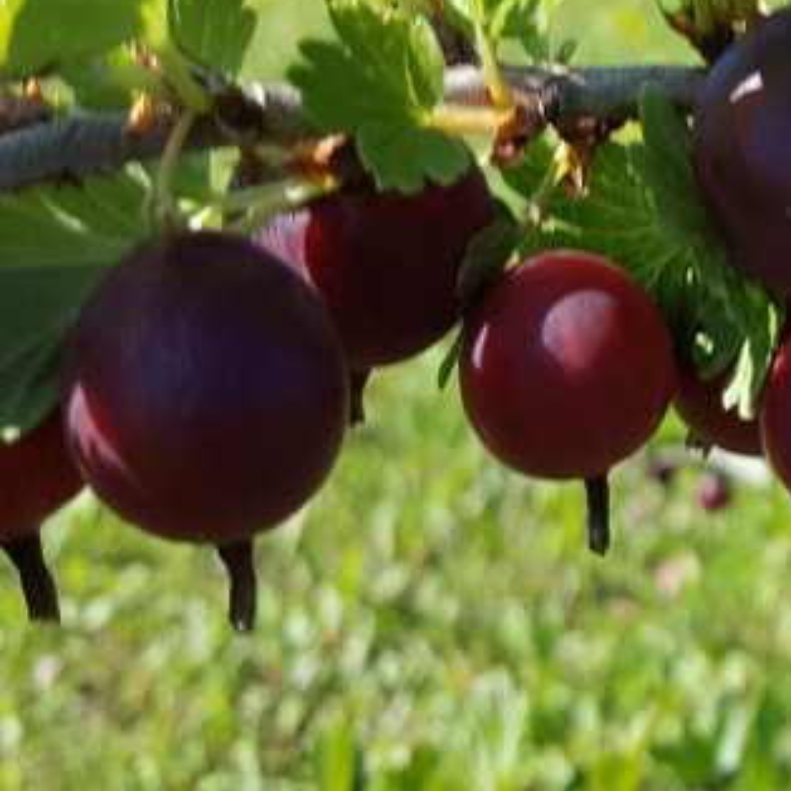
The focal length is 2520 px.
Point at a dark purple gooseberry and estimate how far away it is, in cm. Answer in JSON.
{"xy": [205, 389], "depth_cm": 15.2}
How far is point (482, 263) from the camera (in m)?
0.17
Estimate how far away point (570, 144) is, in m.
0.17
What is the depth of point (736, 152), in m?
0.15
